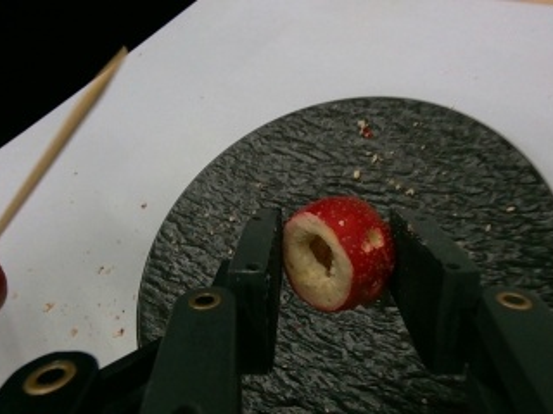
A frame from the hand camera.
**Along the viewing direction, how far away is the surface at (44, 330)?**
25.5 cm from the camera.

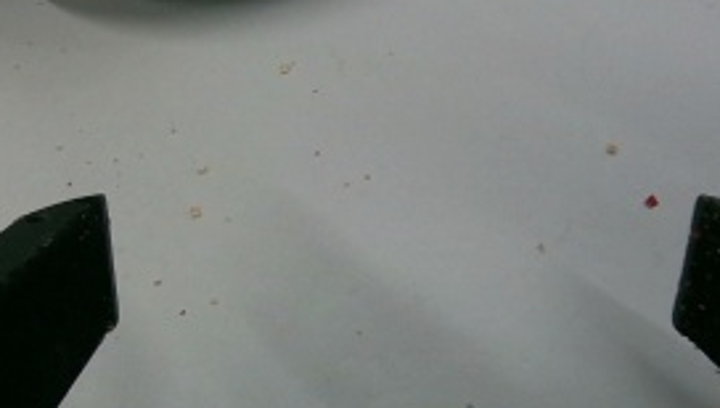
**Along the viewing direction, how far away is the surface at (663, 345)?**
11.3 cm from the camera.

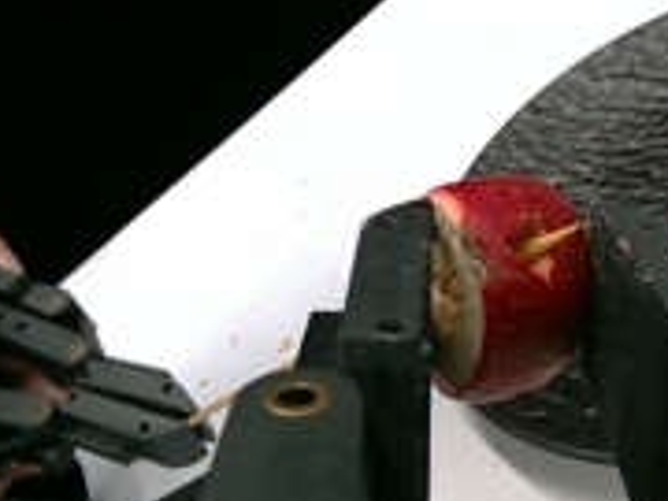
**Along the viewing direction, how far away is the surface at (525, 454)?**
25.0 cm from the camera.

